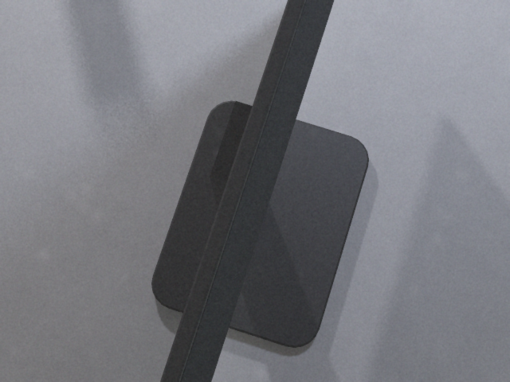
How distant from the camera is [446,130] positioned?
32.99 inches

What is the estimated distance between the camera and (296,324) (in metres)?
0.788

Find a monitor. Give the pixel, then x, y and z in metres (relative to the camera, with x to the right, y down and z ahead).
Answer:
(290, 222), at (0.035, 0.031, 0.808)

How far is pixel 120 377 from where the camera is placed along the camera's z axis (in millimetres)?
787

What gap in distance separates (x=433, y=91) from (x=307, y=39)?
0.346 meters

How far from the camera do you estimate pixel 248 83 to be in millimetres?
848

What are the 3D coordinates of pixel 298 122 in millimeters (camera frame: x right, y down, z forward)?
(44, -70, 829)

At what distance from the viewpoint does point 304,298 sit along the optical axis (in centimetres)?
79.3

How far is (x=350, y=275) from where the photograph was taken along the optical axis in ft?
2.649

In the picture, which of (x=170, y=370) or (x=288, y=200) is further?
(x=288, y=200)

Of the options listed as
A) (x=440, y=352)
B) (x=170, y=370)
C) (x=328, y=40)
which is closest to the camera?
(x=170, y=370)

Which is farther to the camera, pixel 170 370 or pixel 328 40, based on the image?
pixel 328 40

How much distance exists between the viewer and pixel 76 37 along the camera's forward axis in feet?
2.814

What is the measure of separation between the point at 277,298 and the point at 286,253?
0.044 m

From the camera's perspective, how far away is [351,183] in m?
0.816

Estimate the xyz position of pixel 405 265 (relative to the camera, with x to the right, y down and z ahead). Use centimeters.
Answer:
(14.9, 7.4, 81.0)

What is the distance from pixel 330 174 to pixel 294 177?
36 mm
